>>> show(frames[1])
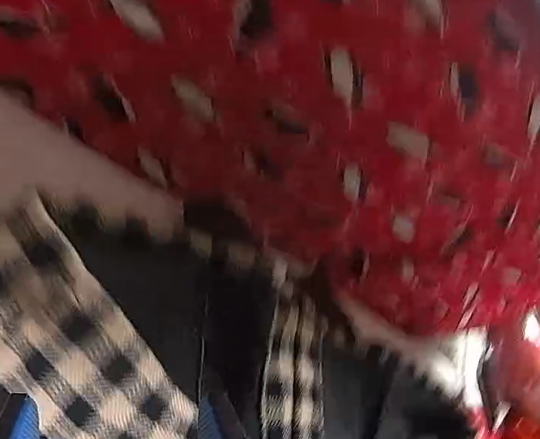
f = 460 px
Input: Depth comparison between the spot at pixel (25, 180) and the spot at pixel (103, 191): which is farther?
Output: The spot at pixel (103, 191)
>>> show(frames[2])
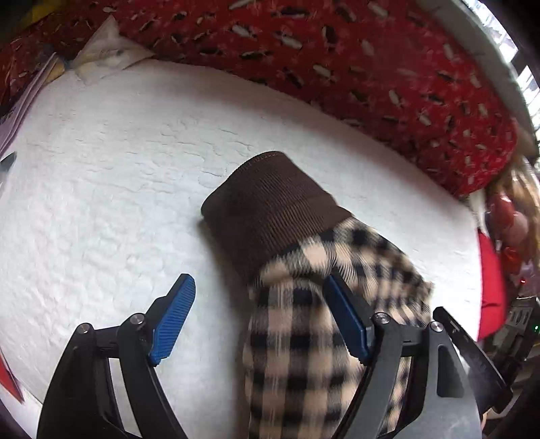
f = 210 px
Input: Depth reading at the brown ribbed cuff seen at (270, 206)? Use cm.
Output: 14 cm
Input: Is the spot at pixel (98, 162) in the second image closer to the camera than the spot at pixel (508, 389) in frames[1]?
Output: Yep
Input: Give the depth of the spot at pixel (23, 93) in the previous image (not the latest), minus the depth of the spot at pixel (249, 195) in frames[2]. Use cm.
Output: 8 cm
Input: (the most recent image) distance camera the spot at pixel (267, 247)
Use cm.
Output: 14 cm
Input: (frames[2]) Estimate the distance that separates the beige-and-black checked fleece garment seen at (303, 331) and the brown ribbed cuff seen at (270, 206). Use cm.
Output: 8 cm
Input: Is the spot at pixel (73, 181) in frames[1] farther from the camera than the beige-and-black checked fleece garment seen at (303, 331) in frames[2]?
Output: Yep
